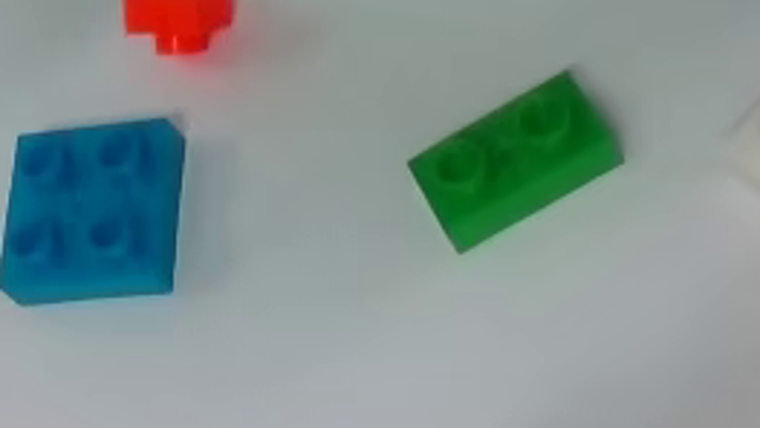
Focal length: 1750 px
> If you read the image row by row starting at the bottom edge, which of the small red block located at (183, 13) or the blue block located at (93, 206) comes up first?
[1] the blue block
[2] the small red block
1
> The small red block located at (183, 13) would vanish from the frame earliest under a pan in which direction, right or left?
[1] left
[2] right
2
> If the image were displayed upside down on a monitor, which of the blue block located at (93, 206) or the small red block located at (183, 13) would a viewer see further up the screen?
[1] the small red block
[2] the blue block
2
